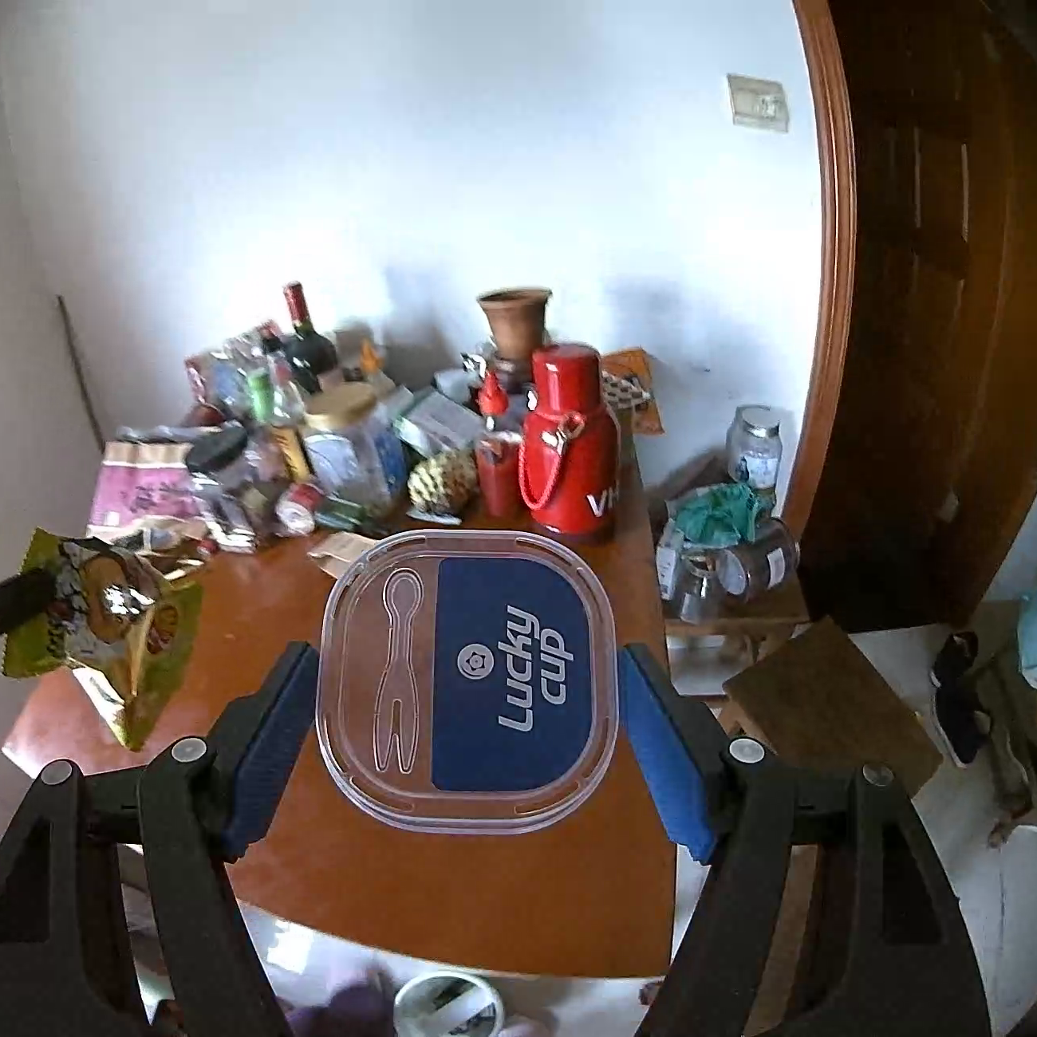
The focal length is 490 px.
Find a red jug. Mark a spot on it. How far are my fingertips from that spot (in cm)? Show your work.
Where the fingertips would meet: pixel (469, 662), depth ≈ 12.9 cm
Red jug: pixel (571, 430), depth ≈ 43.0 cm
Forward = object depth - fingertip depth = 43.0 - 12.9 = 30.1 cm
Right of the fingertips ≈ 9.5 cm
Down from the fingertips ≈ -12.4 cm
Straight-line distance = sqrt(forward^2 + right^2 + down^2) = sqrt(30.1^2 + 9.5^2 + (-12.4)^2) = 33.9 cm
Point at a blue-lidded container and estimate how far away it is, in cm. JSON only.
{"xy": [469, 660], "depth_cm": 10.2}
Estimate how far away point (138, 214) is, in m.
0.63
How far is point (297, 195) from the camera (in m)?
0.61
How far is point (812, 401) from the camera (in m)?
0.66
